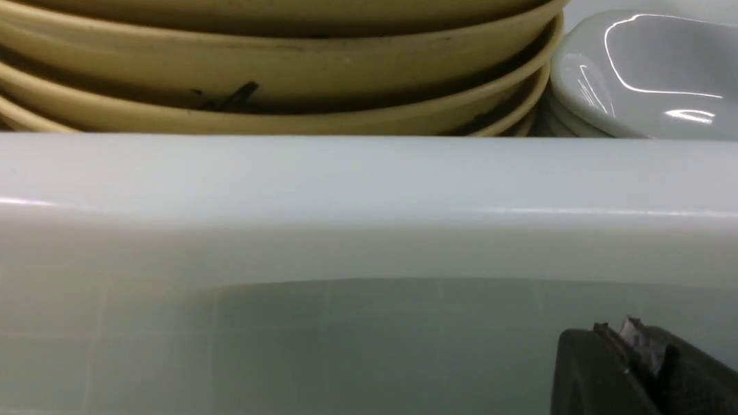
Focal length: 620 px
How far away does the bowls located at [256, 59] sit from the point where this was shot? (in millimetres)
Around 128 mm
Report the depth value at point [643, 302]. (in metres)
Around 0.122 m
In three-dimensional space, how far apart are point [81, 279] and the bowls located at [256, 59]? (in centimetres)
Around 5.4 cm
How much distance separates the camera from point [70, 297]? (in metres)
Around 0.122 m
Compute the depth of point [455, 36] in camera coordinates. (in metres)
Around 0.144 m
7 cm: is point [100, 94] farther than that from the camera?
Yes
